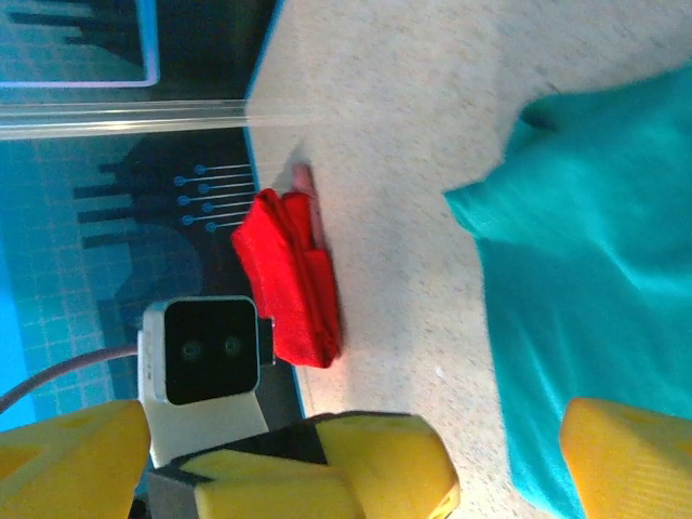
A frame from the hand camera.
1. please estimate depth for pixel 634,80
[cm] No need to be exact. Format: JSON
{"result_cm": 16}
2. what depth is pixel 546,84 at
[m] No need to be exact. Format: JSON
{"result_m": 0.20}
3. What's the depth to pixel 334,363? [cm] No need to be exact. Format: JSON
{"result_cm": 55}
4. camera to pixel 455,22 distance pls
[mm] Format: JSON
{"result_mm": 248}
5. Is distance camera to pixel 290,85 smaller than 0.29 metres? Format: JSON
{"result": false}
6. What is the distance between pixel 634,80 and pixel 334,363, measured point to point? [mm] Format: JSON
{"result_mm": 455}
